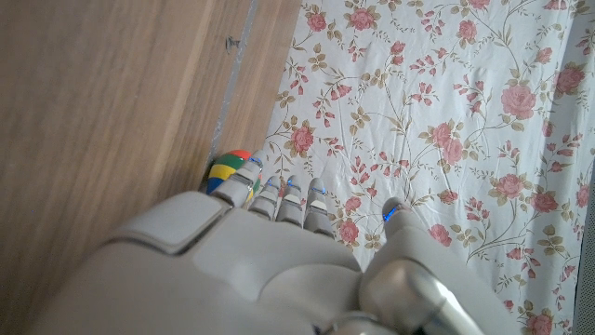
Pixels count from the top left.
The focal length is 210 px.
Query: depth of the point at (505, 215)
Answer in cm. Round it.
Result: 51 centimetres
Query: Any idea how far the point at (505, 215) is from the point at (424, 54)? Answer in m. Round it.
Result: 0.43 metres
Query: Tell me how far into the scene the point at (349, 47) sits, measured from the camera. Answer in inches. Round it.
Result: 21 inches
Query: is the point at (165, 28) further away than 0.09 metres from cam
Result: yes
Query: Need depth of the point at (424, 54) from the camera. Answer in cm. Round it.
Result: 54 centimetres
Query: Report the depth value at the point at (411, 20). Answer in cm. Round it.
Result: 54 centimetres
